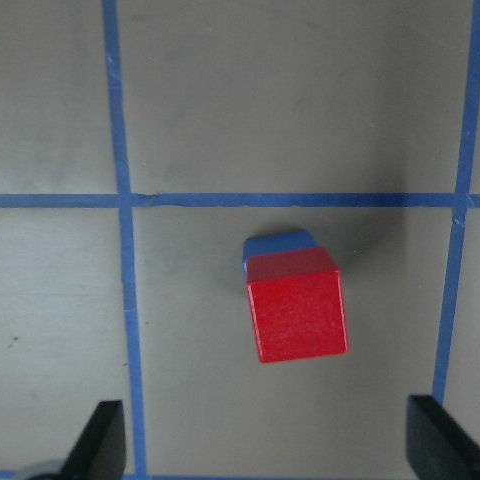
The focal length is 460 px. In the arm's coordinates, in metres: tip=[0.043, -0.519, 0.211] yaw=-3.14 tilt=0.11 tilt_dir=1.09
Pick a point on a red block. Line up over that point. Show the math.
Red block: pixel (296, 300)
Spot straight below the gripper: (259, 317)
Gap right in the picture ≈ 0.019 m
Gap up in the picture ≈ 0.010 m
Picture right, in the arm's axes = (cos(yaw), sin(yaw)) = (cos(-3.14), sin(-3.14)) = (-1.000, -0.002)
Picture up, in the arm's axes = (-sin(yaw), cos(yaw)) = (0.002, -1.000)
Move = gap right · picture right + gap up · picture up = 0.019 · (-1.000, -0.002) + 0.010 · (0.002, -1.000) = (-0.019, -0.010) m
Target = tip + move = (0.043, -0.519) + (-0.019, -0.010) = (0.024, -0.529) m
Distance to move = √((-0.019)² + (-0.010)²) = 0.021 m
Already lined up (within 0.02 m)? 0.021 ≥ 0.02, so no
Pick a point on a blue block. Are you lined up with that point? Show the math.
Blue block: pixel (298, 240)
Spot straight below the gripper: (259, 317)
Gap right in the picture ≈ 0.026 m
Gap up in the picture ≈ 0.029 m
Picture right, in the arm's axes = (cos(yaw), sin(yaw)) = (cos(-3.14), sin(-3.14)) = (-1.000, -0.002)
Picture up, in the arm's axes = (-sin(yaw), cos(yaw)) = (0.002, -1.000)
Move = gap right · picture right + gap up · picture up = 0.026 · (-1.000, -0.002) + 0.029 · (0.002, -1.000) = (-0.026, -0.029) m
Target = tip + move = (0.043, -0.519) + (-0.026, -0.029) = (0.017, -0.548) m
Distance to move = √((-0.026)² + (-0.029)²) = 0.039 m
Lined up (within 0.02 m)? 0.039 ≥ 0.02, so no
